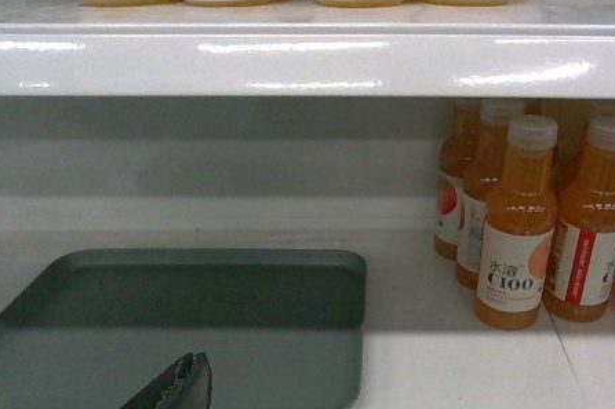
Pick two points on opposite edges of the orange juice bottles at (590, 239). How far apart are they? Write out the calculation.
Physical span ≈ 19.6 cm
Opposite edges: (576, 321), (613, 115)
Apparent span = √((613 − 576)² + (321 − 115)²) = 209 px
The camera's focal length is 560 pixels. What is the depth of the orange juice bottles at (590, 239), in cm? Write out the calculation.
Distance from the camera = focal length × physical span ÷ apparent span = 560 × 19.6 ÷ 209 = 52.5 cm
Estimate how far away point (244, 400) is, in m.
0.437
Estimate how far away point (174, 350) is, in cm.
49.2
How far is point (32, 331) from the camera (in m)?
0.519
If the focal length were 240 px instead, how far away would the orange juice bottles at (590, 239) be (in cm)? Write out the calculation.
Distance from the camera = focal length × physical span ÷ apparent span = 240 × 19.6 ÷ 209 = 22.5 cm
